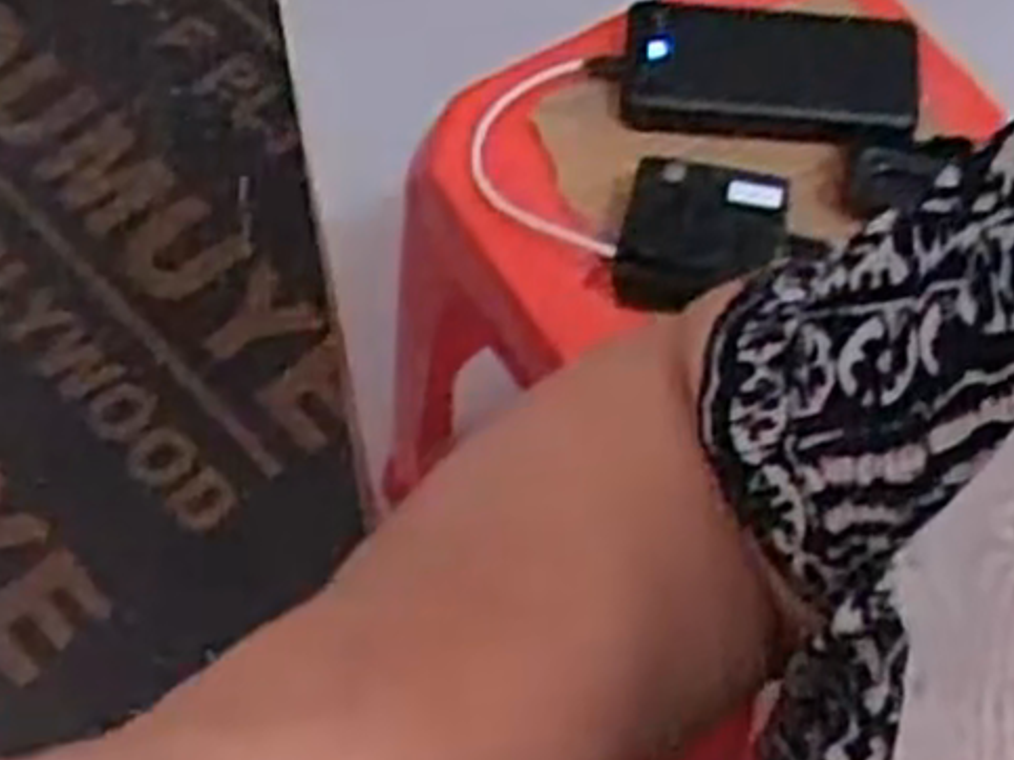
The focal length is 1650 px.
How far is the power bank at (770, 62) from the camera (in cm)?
87.5
